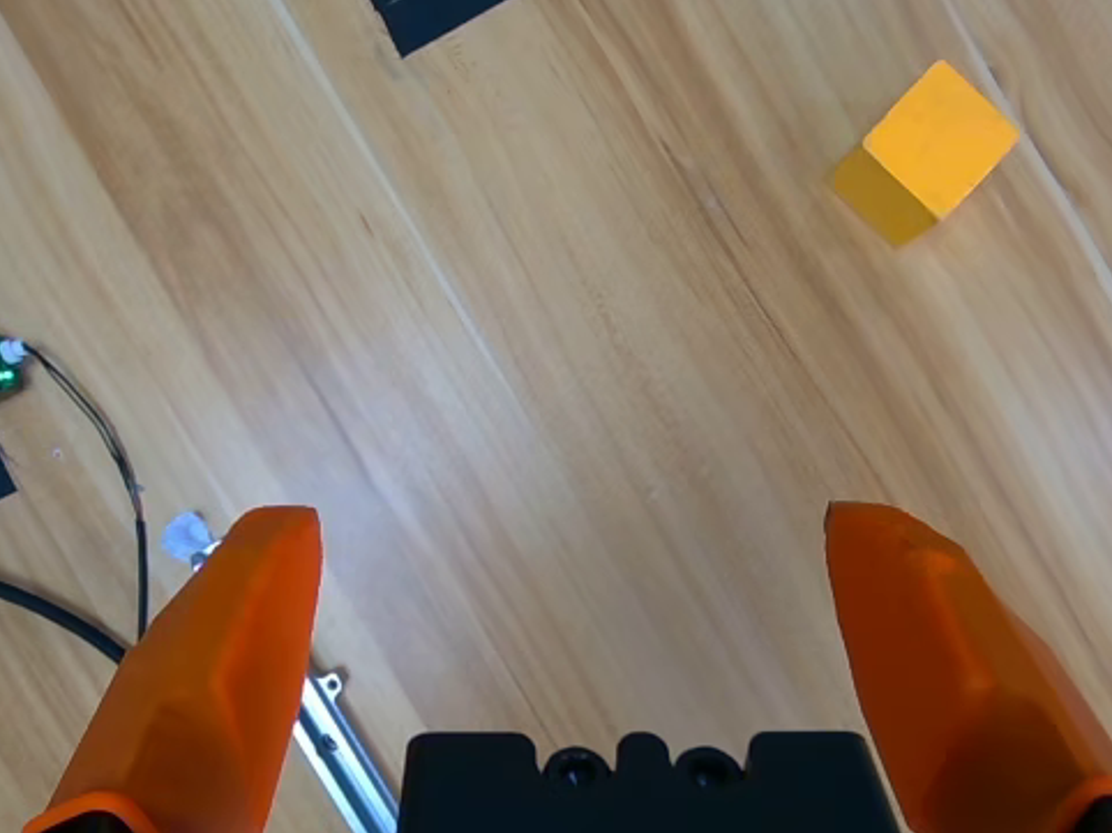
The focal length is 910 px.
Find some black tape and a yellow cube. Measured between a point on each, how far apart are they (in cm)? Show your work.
Black tape: pixel (418, 14), depth ≈ 33.4 cm
Yellow cube: pixel (937, 144), depth ≈ 29.8 cm
Gap in the image plane ≈ 18.8 cm
Depth gap = 33.4 - 29.8 = 3.6 cm
Straight-line distance = √(gap in the image plane² + depth gap²) = √(18.8² + 3.6²) = 19.1 cm
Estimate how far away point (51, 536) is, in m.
0.33
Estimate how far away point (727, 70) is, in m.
0.34
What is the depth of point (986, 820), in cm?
10.4
